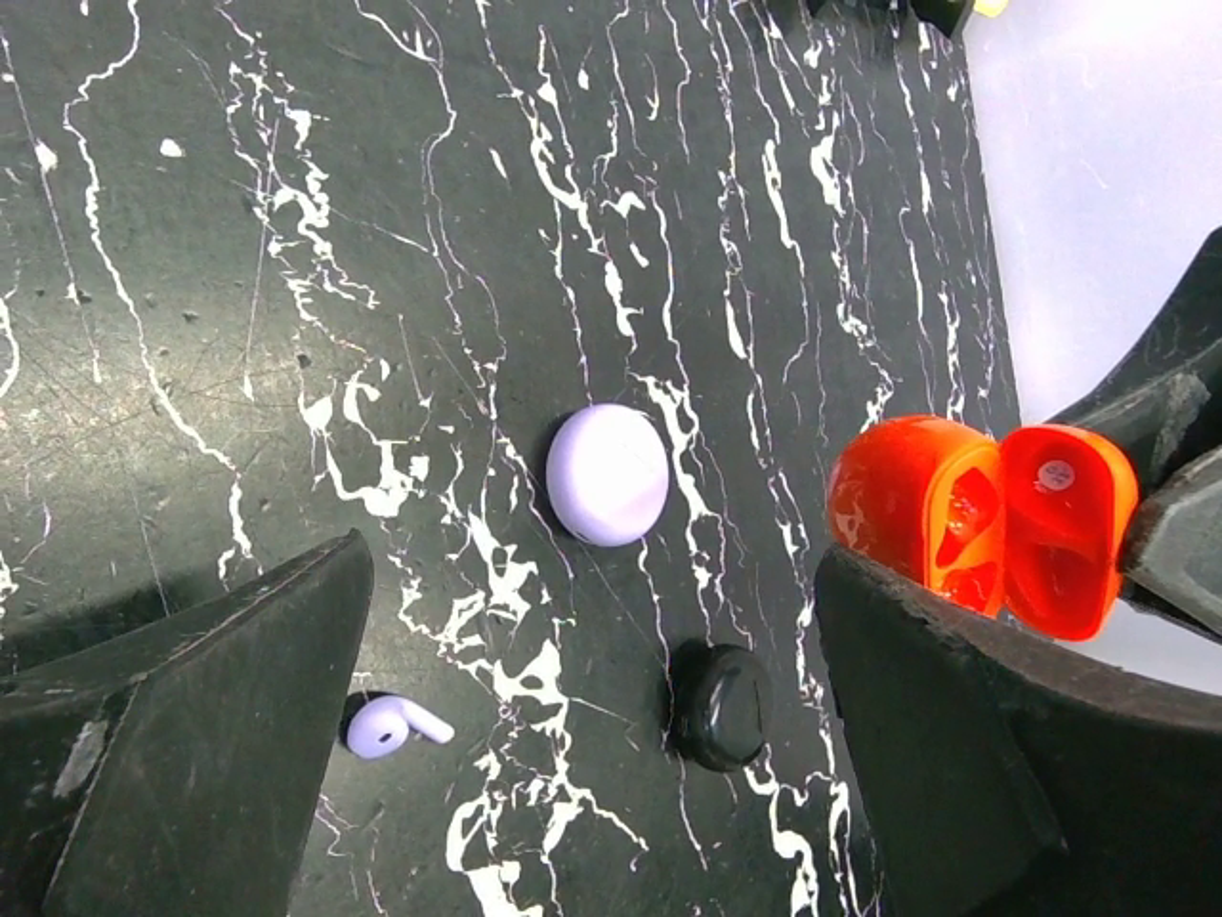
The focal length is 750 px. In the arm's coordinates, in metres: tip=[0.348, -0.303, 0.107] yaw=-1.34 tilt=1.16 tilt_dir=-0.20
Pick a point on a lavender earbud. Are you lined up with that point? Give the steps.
Lavender earbud: at (384, 725)
Going straight down, the gripper lands at: (373, 554)
Offset right in the image ≈ 0.000 m
Offset up in the image ≈ -0.045 m
Image right, in the arm's axes = (cos(yaw), sin(yaw)) = (cos(-1.34), sin(-1.34)) = (0.229, -0.973)
Image up, in the arm's axes = (-sin(yaw), cos(yaw)) = (0.973, 0.229)
Move = offset right · image right + offset up · image up = 0.000 · (0.229, -0.973) + (-0.045) · (0.973, 0.229) = (-0.044, -0.010) m
Goal = tip + move = (0.348, -0.303) + (-0.044, -0.010) = (0.304, -0.313) m
Distance to move = √((-0.044)² + (-0.010)²) = 0.045 m
Lined up (within 0.02 m)? 0.045 ≥ 0.02, so no
